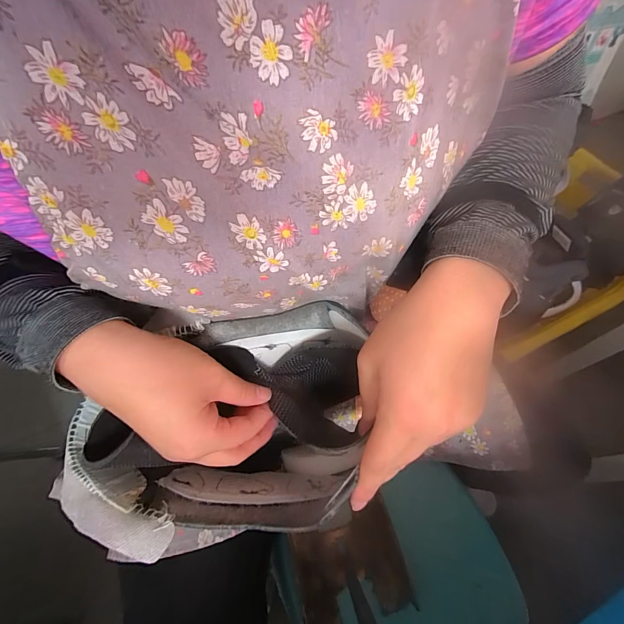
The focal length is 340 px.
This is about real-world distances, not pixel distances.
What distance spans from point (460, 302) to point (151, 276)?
17.7cm

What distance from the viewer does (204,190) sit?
0.159 meters

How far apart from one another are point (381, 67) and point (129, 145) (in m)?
0.118

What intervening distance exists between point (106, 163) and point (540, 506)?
1435 millimetres

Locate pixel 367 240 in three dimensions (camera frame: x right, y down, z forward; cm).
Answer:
(3.4, -4.3, 20.6)

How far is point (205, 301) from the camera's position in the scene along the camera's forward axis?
215 mm

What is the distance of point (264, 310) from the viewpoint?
260mm

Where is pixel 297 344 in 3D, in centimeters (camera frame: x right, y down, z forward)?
(-1.3, 2.9, 30.1)

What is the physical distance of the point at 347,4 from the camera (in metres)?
0.138

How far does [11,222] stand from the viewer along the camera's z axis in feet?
0.559

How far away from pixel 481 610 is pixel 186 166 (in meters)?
0.570

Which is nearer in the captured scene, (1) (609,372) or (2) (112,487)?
(2) (112,487)

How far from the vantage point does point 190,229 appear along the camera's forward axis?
0.172 metres

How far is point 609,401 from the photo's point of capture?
1098mm

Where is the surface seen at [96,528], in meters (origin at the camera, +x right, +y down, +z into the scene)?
(-0.140, 0.141, 0.221)

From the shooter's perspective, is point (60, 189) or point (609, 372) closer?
point (60, 189)

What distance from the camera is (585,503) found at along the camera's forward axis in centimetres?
100.5

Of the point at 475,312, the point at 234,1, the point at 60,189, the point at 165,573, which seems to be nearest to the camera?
the point at 234,1

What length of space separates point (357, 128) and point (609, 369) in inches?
54.33

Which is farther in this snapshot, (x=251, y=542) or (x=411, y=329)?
(x=251, y=542)

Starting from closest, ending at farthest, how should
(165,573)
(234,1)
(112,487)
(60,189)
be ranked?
(234,1) → (60,189) → (112,487) → (165,573)

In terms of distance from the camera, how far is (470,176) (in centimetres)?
25.5

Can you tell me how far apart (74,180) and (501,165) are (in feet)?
0.859
